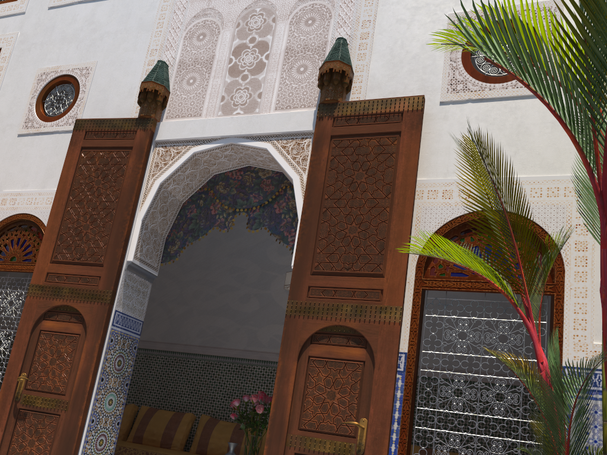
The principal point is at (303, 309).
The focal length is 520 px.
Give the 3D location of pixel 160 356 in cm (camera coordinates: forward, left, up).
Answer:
(555, 153, -50)

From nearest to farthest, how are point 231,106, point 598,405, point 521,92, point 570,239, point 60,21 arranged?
1. point 598,405
2. point 570,239
3. point 521,92
4. point 231,106
5. point 60,21

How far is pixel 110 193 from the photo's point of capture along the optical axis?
3.16 metres

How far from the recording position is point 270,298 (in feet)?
17.4

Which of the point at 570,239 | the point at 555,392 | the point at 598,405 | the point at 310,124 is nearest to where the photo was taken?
the point at 555,392

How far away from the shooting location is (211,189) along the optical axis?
3392mm

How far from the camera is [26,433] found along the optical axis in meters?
2.87

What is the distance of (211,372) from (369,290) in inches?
125

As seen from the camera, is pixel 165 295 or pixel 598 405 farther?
pixel 165 295

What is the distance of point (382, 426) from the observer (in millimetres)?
2286

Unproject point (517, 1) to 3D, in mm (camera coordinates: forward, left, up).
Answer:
(2720, -1119, 1614)

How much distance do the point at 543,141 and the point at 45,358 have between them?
113 inches

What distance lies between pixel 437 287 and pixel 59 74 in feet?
10.3

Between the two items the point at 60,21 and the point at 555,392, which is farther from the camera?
the point at 60,21

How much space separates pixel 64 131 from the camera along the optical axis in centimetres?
356

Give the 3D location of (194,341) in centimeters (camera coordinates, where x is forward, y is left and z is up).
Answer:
(547, 114, -34)

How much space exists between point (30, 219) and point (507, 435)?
155 inches

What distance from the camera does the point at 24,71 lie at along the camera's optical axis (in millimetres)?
3880

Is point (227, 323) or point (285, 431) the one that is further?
point (227, 323)

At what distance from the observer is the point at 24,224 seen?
3.47 metres

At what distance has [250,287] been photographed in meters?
5.42

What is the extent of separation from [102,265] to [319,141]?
1.44 meters

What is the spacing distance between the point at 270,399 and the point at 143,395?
2.34 metres
